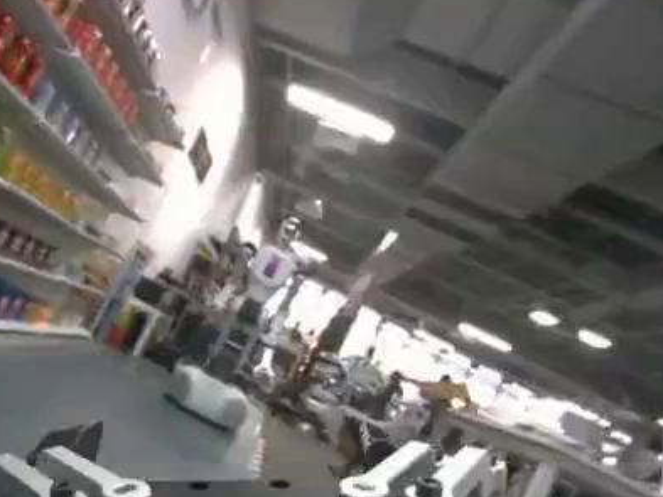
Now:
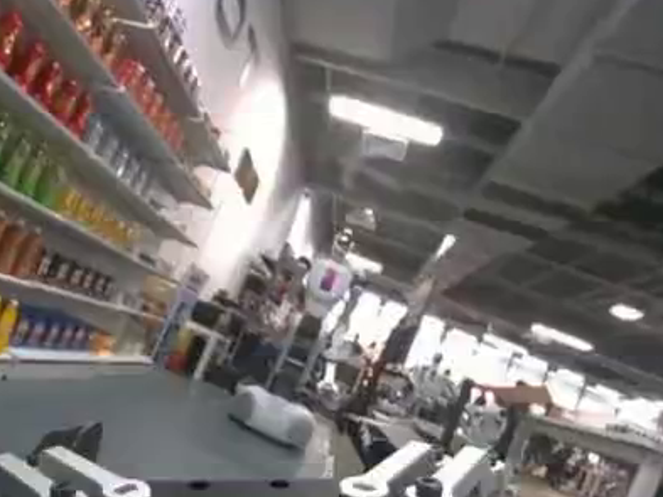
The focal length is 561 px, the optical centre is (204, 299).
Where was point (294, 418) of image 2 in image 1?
[229, 400]
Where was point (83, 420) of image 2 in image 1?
[13, 392]
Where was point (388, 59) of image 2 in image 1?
[348, 54]
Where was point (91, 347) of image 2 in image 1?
[28, 317]
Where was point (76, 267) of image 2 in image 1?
[17, 234]
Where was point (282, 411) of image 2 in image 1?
[218, 393]
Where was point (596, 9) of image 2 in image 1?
[544, 27]
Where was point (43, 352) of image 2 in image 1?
out of view
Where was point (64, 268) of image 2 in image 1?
[4, 234]
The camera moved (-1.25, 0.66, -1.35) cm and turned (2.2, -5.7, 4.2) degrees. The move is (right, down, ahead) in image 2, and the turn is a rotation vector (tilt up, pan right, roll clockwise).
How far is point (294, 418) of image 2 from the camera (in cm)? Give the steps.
Match in image 1: (229, 400)
Lens distortion: small
Without the rotation = (229, 400) rotated by (-2.2, 5.7, -4.2) degrees = (294, 419)
Disparity in y = 419 - 418 = 1 px, too small to triangulate
Estimated depth ≈ 422.6 cm
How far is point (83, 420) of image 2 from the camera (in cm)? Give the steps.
Match in image 1: (13, 392)
Lens distortion: small
Without the rotation = (13, 392) rotated by (-2.2, 5.7, -4.2) degrees = (80, 423)
Disparity in x = 80 - 83 = -3 px, too small to triangulate
Estimated depth ≈ 249.3 cm
